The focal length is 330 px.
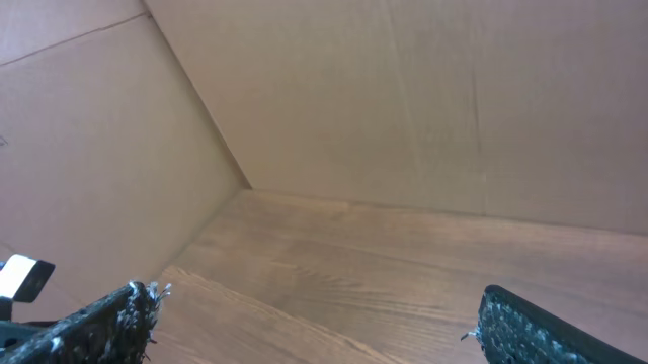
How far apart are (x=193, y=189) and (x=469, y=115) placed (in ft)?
2.981

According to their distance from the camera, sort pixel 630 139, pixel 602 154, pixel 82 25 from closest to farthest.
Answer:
pixel 630 139 → pixel 602 154 → pixel 82 25

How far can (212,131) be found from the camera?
46.69 inches

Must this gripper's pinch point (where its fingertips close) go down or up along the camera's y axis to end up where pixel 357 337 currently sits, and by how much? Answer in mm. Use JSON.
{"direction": "down", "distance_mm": 275}

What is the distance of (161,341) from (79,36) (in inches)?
32.11

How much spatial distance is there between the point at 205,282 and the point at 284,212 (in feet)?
1.028

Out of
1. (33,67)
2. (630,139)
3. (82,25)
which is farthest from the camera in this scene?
(82,25)

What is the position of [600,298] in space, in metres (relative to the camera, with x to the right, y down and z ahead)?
(0.470, 0.199, 0.546)

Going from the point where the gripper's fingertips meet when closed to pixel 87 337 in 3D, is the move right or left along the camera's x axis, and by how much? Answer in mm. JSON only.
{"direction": "left", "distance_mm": 47}

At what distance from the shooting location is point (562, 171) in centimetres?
60.9

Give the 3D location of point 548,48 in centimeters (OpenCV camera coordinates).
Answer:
(34.9, -20.4, 50.0)

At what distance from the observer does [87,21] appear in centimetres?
85.9

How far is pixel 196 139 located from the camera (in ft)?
3.732

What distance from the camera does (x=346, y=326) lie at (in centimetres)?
67.5

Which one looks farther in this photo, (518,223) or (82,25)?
(82,25)

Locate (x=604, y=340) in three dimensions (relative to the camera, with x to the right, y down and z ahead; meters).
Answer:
(0.436, 0.246, 0.500)

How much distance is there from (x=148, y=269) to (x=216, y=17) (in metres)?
0.781

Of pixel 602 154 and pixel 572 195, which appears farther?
pixel 572 195

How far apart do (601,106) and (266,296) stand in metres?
0.769

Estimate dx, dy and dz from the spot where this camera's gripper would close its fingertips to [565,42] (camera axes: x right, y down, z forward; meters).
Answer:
(0.365, -0.240, 0.390)

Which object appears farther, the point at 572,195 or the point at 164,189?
the point at 164,189

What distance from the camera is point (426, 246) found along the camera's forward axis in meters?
0.760

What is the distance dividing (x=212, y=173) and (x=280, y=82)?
51.8 centimetres

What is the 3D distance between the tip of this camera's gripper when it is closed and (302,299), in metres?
0.720

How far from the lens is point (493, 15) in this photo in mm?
510

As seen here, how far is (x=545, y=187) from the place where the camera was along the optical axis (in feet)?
2.123

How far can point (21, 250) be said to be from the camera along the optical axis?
79.2 cm
